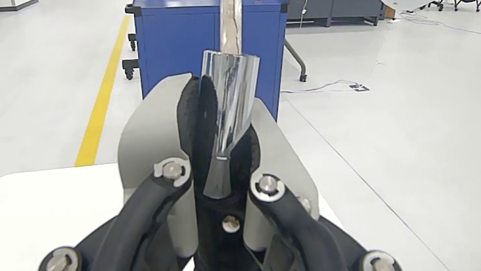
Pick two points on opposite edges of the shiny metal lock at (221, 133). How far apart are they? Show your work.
Actual span ~ 5.1 cm
Endpoints: (213, 198), (232, 54)
Span in the image = sqrt((232 - 213)**2 + (198 - 54)**2) = 145 px
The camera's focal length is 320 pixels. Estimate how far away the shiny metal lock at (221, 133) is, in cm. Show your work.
Depth = focal length * actual span / span in the image = 320 * 5.1 / 145 = 11.3 cm
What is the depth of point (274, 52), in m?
1.349
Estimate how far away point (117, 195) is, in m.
0.550
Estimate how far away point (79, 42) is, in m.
3.570
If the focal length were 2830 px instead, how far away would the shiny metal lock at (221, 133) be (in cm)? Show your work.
Depth = focal length * actual span / span in the image = 2830 * 5.1 / 145 = 99.5 cm
